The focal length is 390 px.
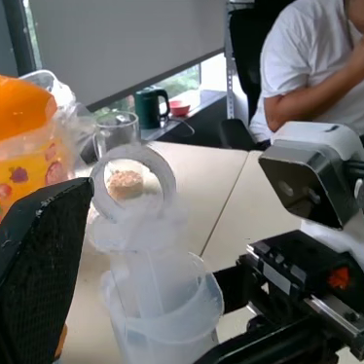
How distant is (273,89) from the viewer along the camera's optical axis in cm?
101.9

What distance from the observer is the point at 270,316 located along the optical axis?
19.3 cm

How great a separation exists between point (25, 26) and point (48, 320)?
100.5cm

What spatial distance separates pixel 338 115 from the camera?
1.025 m

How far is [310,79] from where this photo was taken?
1.001m

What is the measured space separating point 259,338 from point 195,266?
0.041m

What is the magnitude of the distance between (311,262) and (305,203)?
28 mm

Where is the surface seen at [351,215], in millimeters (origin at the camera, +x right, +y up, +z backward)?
(78, -16, -176)

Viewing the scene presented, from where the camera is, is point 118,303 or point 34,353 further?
point 118,303

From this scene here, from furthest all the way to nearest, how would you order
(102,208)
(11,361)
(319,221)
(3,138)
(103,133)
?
(103,133)
(3,138)
(319,221)
(102,208)
(11,361)

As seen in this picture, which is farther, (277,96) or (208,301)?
(277,96)

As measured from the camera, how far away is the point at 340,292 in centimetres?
17.4

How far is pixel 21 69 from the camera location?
960 mm

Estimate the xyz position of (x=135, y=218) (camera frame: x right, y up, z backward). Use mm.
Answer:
(-17, -14, -144)

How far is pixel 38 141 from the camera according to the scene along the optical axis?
0.390m

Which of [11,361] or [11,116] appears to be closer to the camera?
[11,361]

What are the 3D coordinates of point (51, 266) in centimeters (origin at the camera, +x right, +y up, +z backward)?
(-2.6, -1.7, -7.7)

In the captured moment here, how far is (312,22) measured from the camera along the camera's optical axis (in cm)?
95.2

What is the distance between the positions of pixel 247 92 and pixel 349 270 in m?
1.155

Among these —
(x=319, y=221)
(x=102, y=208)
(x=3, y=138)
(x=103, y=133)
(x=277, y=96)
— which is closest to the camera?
(x=102, y=208)

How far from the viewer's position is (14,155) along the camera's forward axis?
0.372m

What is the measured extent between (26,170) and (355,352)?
13.16 inches

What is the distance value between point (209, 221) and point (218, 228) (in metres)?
0.019
